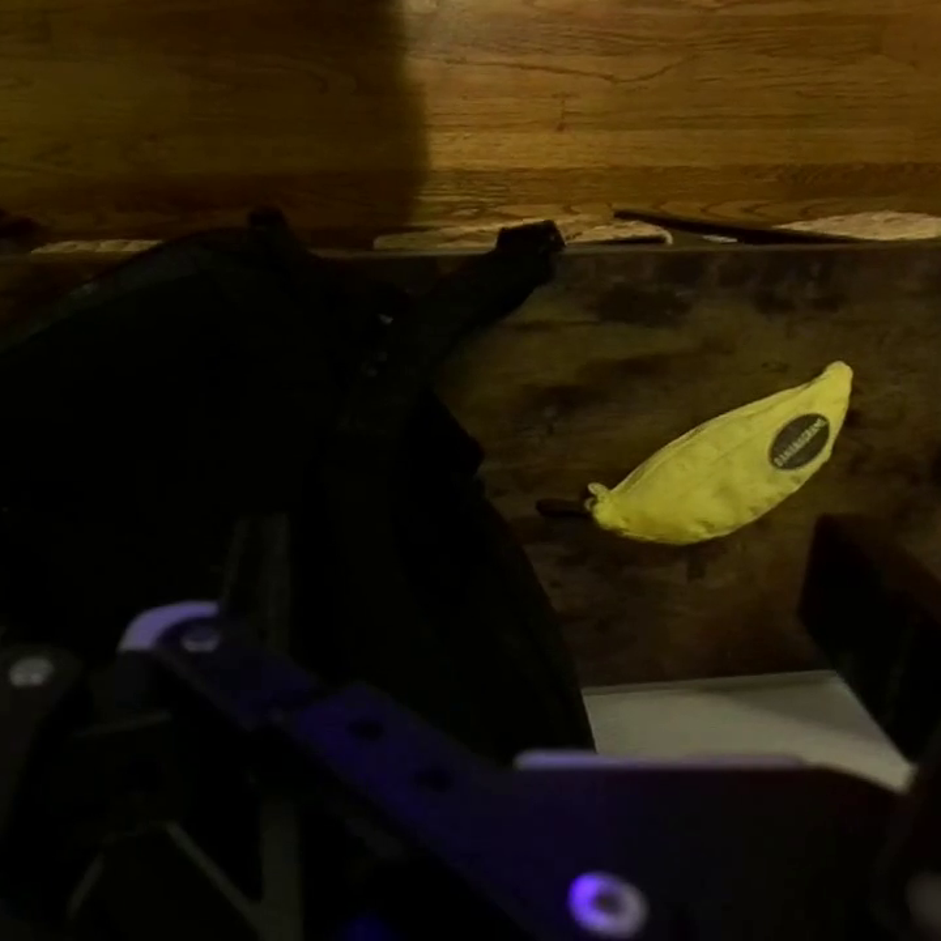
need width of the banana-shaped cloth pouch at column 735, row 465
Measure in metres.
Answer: About 0.076 metres across.
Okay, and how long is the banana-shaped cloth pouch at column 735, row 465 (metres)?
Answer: Looks like 0.189 metres.
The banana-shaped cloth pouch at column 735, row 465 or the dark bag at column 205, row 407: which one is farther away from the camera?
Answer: The banana-shaped cloth pouch is further away.
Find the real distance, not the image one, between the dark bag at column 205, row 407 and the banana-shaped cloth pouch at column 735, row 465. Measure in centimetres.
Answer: Roughly 37.5 centimetres.
